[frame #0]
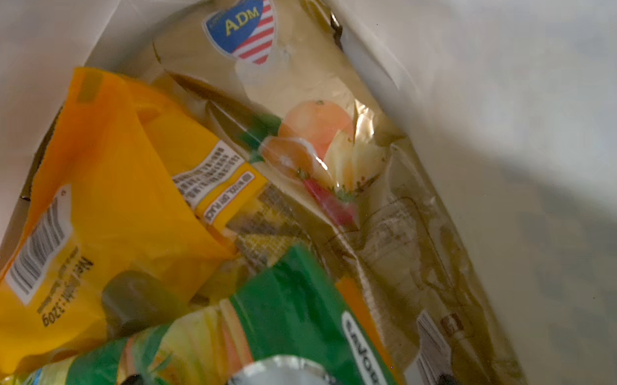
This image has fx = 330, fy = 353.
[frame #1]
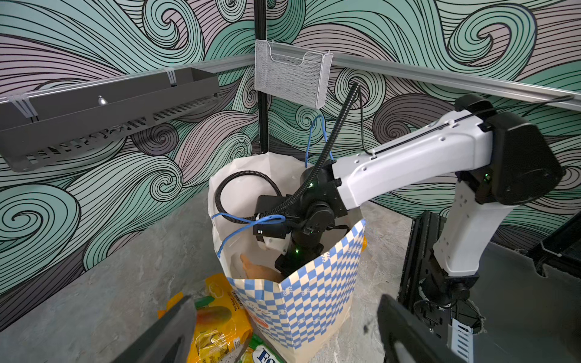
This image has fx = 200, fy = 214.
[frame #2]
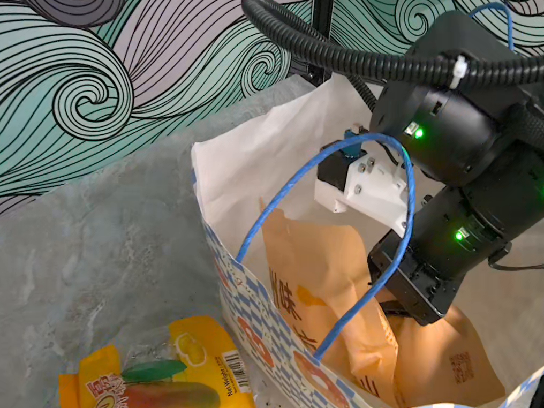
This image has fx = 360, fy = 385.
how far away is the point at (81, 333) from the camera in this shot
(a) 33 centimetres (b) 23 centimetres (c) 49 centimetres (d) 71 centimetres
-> c
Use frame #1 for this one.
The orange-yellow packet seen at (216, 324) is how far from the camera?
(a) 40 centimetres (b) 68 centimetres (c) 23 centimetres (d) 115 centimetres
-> a
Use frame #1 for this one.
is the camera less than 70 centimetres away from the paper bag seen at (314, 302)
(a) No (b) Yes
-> b
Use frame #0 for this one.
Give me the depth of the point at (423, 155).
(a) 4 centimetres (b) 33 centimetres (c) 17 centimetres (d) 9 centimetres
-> c
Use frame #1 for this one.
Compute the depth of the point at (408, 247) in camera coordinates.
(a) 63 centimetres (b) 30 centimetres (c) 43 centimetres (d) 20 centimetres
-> a
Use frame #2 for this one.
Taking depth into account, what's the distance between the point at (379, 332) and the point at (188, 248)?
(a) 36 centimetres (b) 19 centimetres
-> a
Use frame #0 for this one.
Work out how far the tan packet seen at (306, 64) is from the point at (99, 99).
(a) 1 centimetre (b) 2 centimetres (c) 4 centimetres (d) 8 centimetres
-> d
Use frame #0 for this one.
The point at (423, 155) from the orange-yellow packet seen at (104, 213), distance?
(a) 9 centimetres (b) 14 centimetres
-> b
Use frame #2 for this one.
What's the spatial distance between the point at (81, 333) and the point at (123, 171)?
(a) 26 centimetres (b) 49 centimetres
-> a
